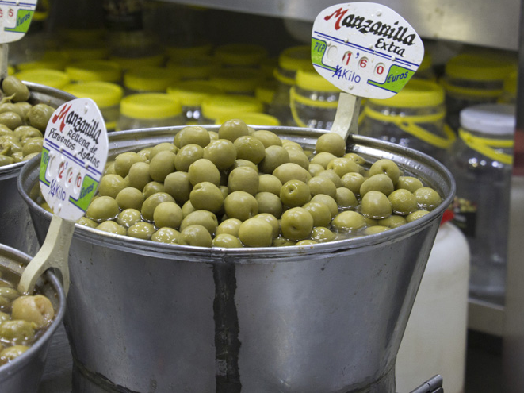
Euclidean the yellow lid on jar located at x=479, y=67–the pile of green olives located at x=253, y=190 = 0.71 m.
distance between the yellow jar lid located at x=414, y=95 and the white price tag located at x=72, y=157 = 0.75 m.
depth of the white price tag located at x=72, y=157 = 1.13 m.
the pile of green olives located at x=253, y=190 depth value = 1.23 m.
